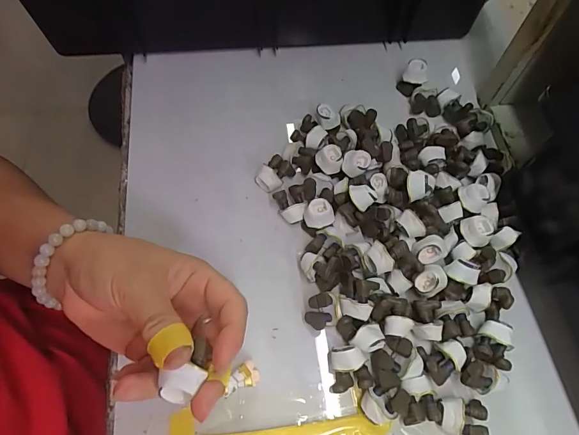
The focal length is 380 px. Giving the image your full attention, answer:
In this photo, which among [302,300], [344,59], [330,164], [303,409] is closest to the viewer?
[303,409]

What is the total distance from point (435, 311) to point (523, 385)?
0.07 meters

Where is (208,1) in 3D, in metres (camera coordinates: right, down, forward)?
(-0.070, -0.186, 0.331)

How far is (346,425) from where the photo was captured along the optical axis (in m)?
0.24

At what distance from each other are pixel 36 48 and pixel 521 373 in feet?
5.13

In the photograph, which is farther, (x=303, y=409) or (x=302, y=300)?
(x=302, y=300)

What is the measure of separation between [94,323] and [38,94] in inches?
56.81

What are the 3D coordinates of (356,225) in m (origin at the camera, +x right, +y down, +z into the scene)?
(0.051, 0.006, 0.293)

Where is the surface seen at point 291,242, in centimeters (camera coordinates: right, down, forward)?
(0.1, 1.9, 30.3)

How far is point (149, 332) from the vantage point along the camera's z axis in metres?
0.19

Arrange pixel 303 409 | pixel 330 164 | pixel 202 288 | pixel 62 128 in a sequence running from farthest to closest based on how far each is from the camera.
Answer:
pixel 62 128 → pixel 330 164 → pixel 303 409 → pixel 202 288

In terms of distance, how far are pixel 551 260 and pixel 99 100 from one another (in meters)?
1.38

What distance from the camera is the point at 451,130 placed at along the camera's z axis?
32.3 cm

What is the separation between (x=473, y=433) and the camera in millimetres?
234

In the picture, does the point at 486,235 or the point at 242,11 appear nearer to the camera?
the point at 486,235

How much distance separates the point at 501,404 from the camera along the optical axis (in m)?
0.25

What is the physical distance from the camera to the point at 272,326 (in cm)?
27.4

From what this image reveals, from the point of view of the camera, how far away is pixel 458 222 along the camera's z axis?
0.29 m

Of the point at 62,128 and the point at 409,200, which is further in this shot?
the point at 62,128

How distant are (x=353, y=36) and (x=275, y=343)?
319mm

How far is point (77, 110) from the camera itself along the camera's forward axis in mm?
1345

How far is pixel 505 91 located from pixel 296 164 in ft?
0.64

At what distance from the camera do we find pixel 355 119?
0.34 meters
